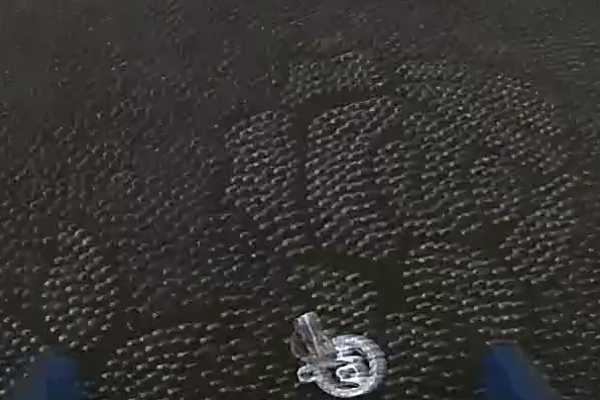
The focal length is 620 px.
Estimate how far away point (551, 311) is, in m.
0.12
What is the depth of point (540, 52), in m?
0.17
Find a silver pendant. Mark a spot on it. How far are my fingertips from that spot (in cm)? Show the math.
Where the fingertips would meet: pixel (272, 353), depth ≈ 13.1 cm
Silver pendant: pixel (342, 365), depth ≈ 12.0 cm
Forward = object depth - fingertip depth = 12.0 - 13.1 = -1.1 cm
Right of the fingertips ≈ 1.4 cm
Down from the fingertips ≈ 0.0 cm
Straight-line distance = √(forward² + right² + down²) = √((-1.1)² + 1.4² + 0.0²) = 1.8 cm
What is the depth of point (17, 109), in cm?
16.4
